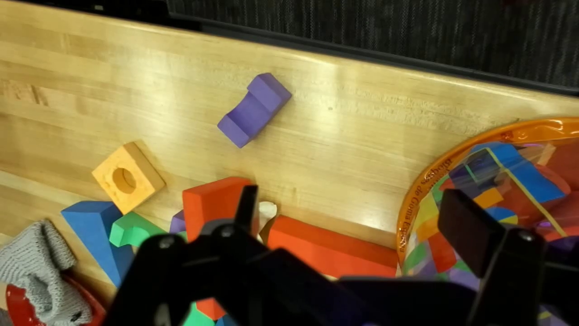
Hey, how wide's the purple notched block at pixel (242, 123)?
A) 1 cm B) 2 cm C) 6 cm D) 4 cm
D)
the depth at the blue triangle at pixel (91, 216)?
A) 27 cm B) 48 cm
B)
Estimate how far from the lens the long red block at pixel (338, 255) is.
A) 22 cm B) 64 cm C) 38 cm
C)
From the camera, how far is the purple notched block at pixel (242, 123)?
A) 21 cm B) 12 cm C) 36 cm D) 63 cm
C)
Roughly how long would you say the purple notched block at pixel (242, 123) is?
A) 14 cm B) 8 cm C) 5 cm
B)
